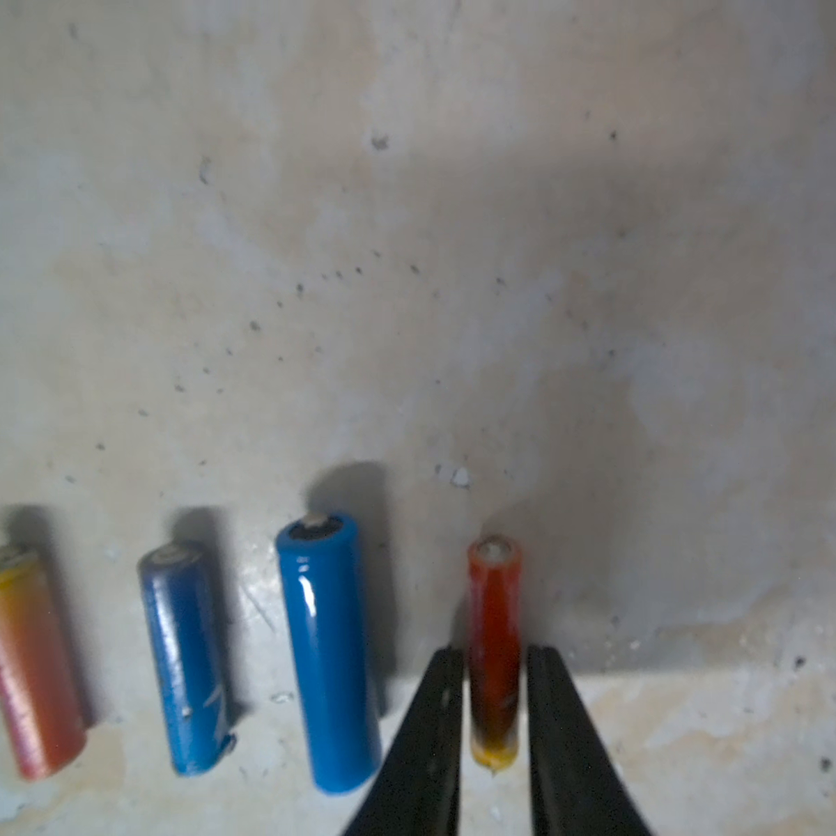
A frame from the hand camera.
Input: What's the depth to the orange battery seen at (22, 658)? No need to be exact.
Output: Its depth is about 8 cm.
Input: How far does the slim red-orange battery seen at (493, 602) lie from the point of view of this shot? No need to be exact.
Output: Maybe 9 cm.
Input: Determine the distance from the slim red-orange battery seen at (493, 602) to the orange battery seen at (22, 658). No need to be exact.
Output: Just about 9 cm.
